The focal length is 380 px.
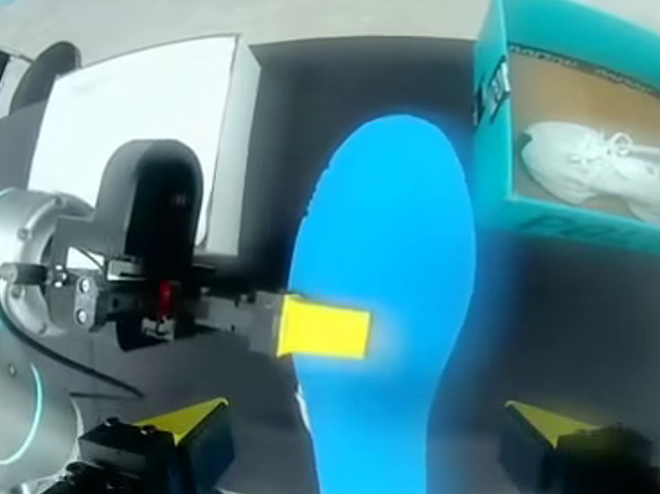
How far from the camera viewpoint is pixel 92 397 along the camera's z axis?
54.4cm

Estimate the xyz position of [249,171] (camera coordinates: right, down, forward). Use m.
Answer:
(-0.116, -0.107, 0.526)

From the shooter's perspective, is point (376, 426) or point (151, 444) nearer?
point (151, 444)

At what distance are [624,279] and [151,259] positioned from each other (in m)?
0.58

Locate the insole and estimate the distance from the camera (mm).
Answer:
(383,322), 171 mm

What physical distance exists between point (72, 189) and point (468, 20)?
4.911ft

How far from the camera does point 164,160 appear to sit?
186mm

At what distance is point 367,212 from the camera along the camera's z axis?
0.592 ft

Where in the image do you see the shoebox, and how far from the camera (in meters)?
(617, 141), 0.350 meters

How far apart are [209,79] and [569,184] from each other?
478 mm

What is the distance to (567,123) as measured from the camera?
1.489ft

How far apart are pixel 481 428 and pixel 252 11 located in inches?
67.42

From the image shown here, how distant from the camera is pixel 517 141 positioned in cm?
46.4

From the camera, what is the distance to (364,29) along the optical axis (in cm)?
134.2

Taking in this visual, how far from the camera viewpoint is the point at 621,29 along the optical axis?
328 millimetres

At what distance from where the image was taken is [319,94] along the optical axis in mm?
521

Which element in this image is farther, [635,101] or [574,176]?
[635,101]

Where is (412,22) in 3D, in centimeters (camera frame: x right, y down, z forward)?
(30.7, -91.4, 131.6)

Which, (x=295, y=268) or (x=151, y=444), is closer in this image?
(x=151, y=444)
